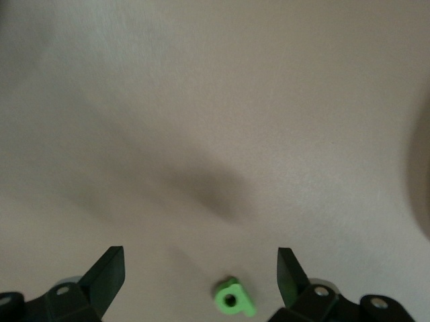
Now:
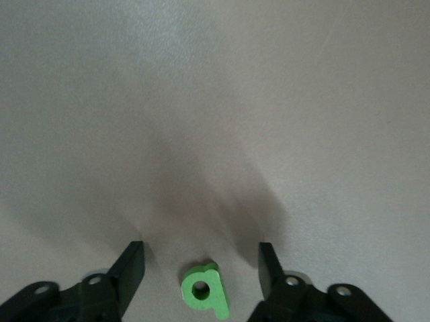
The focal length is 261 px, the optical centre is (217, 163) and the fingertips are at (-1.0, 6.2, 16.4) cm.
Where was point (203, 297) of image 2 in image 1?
[233, 304]
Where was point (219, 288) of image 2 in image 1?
[243, 295]
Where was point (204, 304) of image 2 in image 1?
[235, 309]
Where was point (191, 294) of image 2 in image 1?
[223, 304]
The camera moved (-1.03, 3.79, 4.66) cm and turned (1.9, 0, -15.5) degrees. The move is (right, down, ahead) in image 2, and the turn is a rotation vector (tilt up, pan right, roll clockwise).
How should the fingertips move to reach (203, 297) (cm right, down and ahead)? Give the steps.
Match in image 1: (233, 304)
Lens distortion: small, but the shift is too small to rely on once the turn is undone
Depth ≈ 15.1 cm
Right of the camera = (x − centre x) × depth ÷ focal length = (203 − 217) × 15.1 ÷ 261 = -0.8 cm
Down from the camera = (y − centre y) × depth ÷ focal length = (297 − 163) × 15.1 ÷ 261 = 7.8 cm
From the fingertips = (right, down, depth) − fingertips = (-0.8, 7.8, 15.1) − (-1.0, 6.2, 16.4) = (0.2, 1.6, -1.3) cm
Between the fingers? maybe
